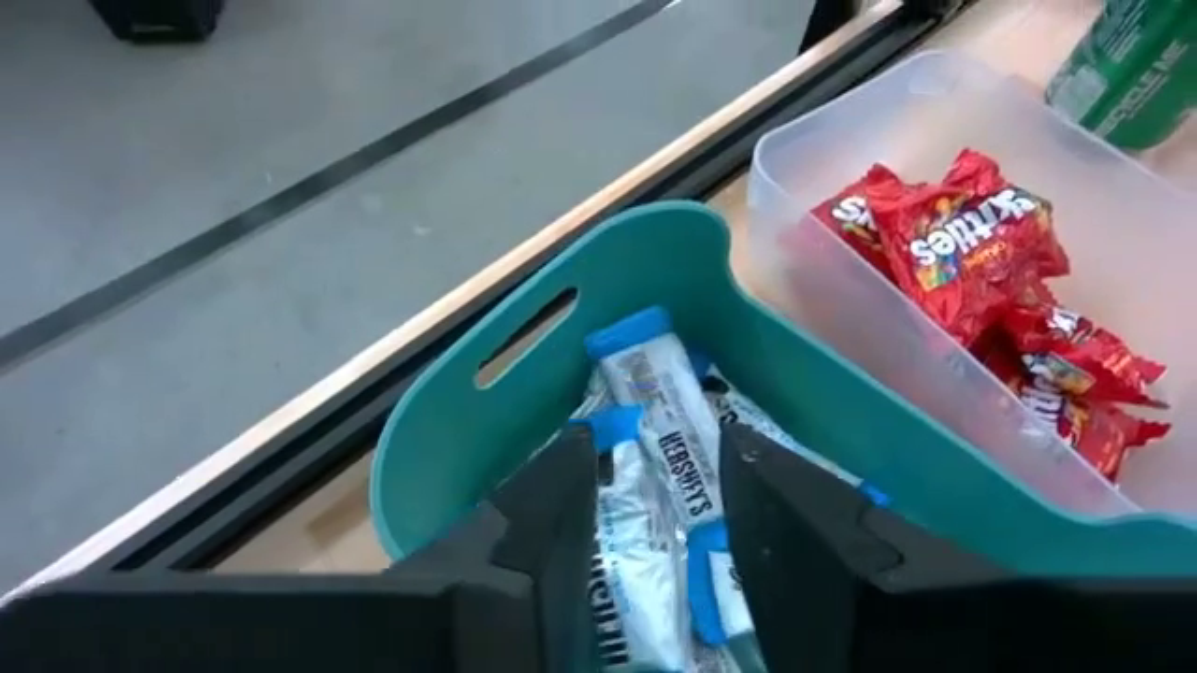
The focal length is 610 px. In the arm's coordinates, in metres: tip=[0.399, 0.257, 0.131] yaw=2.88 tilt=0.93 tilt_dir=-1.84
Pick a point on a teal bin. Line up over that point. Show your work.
Teal bin: pixel (468, 429)
Going straight down, the gripper lands at: (633, 573)
Error right in the image: about -0.053 m
Error up in the image: about 0.039 m
Image right, in the arm's axes = (cos(yaw), sin(yaw)) = (cos(2.88), sin(2.88)) = (-0.966, 0.259)
Image up, in the arm's axes = (-sin(yaw), cos(yaw)) = (-0.259, -0.966)
Move = error right * image right + error up * image up = -0.053 * (-0.966, 0.259) + 0.039 * (-0.259, -0.966) = (0.041, -0.051) m
New position = tip + move = (0.399, 0.257) + (0.041, -0.051) = (0.440, 0.206) m
Length of the move = sqrt(0.041^2 + (-0.051)^2) = 0.065 m
Lined up already (within 0.02 m)? 0.065 >= 0.02, so no
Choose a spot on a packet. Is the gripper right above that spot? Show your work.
Packet: pixel (638, 352)
Going straight down, the gripper lands at: (633, 573)
Error right in the image: about 0.004 m
Error up in the image: about 0.079 m
Image right, in the arm's axes = (cos(yaw), sin(yaw)) = (cos(2.88), sin(2.88)) = (-0.966, 0.259)
Image up, in the arm's axes = (-sin(yaw), cos(yaw)) = (-0.259, -0.966)
Move = error right * image right + error up * image up = 0.004 * (-0.966, 0.259) + 0.079 * (-0.259, -0.966) = (-0.024, -0.075) m
New position = tip + move = (0.399, 0.257) + (-0.024, -0.075) = (0.375, 0.182) m
Length of the move = sqrt((-0.024)^2 + (-0.075)^2) = 0.079 m
Lined up (within 0.02 m)? 0.079 >= 0.02, so no
